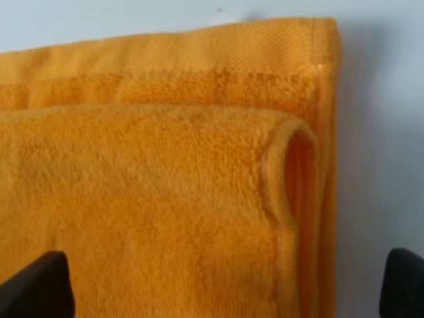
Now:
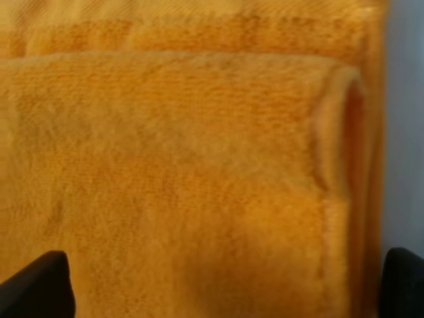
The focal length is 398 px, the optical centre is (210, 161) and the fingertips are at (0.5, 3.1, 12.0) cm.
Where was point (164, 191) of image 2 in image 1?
[145, 225]
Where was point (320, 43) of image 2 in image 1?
[279, 95]
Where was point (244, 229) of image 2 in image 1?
[213, 258]
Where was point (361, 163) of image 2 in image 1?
[311, 198]
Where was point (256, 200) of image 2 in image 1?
[222, 232]
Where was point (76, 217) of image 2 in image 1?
[68, 251]
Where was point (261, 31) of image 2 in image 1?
[231, 85]
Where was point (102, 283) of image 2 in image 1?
[90, 310]
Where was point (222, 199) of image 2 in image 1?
[194, 232]
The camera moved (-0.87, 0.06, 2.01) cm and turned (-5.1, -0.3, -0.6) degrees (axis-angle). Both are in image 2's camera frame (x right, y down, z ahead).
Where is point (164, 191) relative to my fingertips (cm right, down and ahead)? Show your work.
Same point in image 1: (145, 225)
Lens distortion: small
Without the rotation = (145, 225) rotated by (5.1, 0.3, 0.6) degrees = (147, 188)
Shift in x = 147 - 164 = -17 px
Pixels from centre = 147 - 210 = -63 px
Depth = (focal length * move right - pixels from centre * move ahead) / shift = (398 * (-0.87) - (-63) * 2.01) / (-17) = (-346.26 - (-126.63)) / (-17) = -219.63 / (-17) = 12.9 cm
Right of the camera = (x - centre x) * depth / focal length = (164 - 210) * 12.9 / 398 = -1.5 cm
Down from the camera = (y - centre y) * depth / focal length = (191 - 161) * 12.9 / 398 = 1.0 cm
Offset = (right, down, depth) - fingertips = (-1.5, 1.0, 12.9) - (0.5, 3.1, 12.0) = (-2.0, -2.1, 0.9) cm
Would closing now pinch that exact spot? no
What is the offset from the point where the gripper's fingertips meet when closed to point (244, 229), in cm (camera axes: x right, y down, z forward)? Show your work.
Same point in image 1: (213, 258)
Lens distortion: small
Without the rotation = (213, 258) rotated by (5.1, 0.3, 0.6) degrees = (214, 221)
Shift in x = 214 - 244 = -30 px
Pixels from centre = 214 - 210 = 4 px
Depth = (focal length * move right - pixels from centre * move ahead) / shift = (398 * (-0.87) - 4 * 2.01) / (-30) = (-346.26 - 8.04) / (-30) = -354.3 / (-30) = 11.8 cm
Right of the camera = (x - centre x) * depth / focal length = (244 - 210) * 11.8 / 398 = 1.0 cm
Down from the camera = (y - centre y) * depth / focal length = (229 - 161) * 11.8 / 398 = 2.0 cm
Offset = (right, down, depth) - fingertips = (1.0, 2.0, 11.8) - (0.5, 3.1, 12.0) = (0.5, -1.1, -0.2) cm
Would closing now pinch that exact spot? maybe
